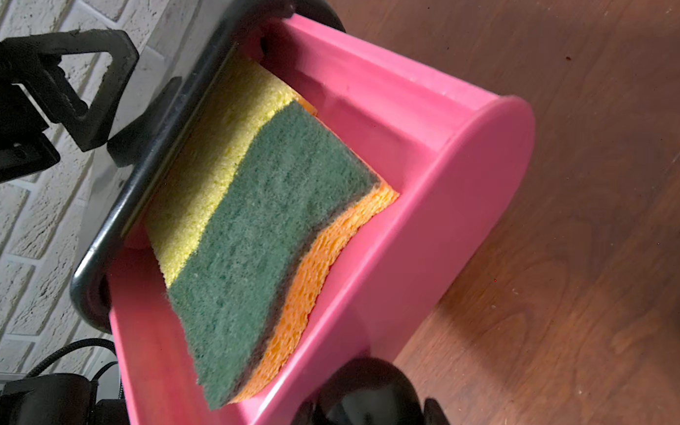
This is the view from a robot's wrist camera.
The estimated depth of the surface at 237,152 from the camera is 0.163m.
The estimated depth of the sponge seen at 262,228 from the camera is 0.141m.
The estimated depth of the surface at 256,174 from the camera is 0.152m.
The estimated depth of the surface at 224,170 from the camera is 0.166m.
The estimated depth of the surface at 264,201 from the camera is 0.145m.
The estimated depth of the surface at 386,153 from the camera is 0.137m.
